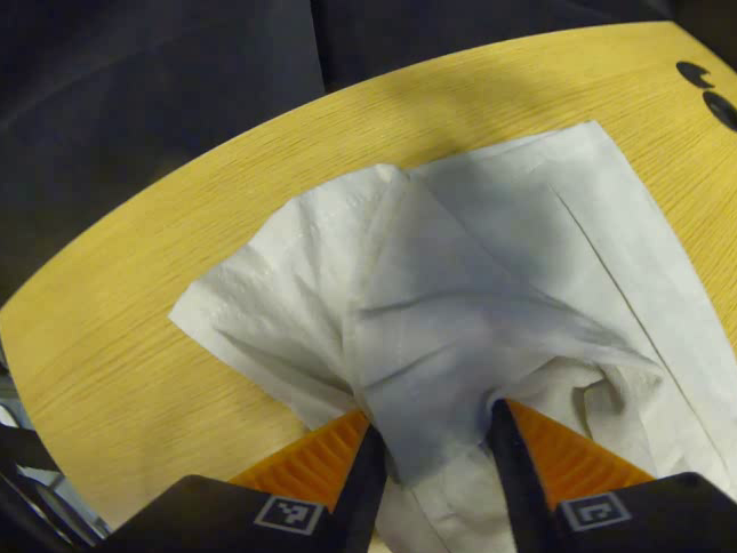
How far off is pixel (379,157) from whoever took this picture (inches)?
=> ~7.1 in
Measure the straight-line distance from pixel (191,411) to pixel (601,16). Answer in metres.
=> ~0.583 m
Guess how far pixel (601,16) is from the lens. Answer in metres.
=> ~0.271 m
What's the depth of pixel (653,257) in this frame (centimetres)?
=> ~14.3 cm
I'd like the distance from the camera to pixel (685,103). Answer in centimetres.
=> ~17.8 cm
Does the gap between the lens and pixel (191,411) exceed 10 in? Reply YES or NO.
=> NO
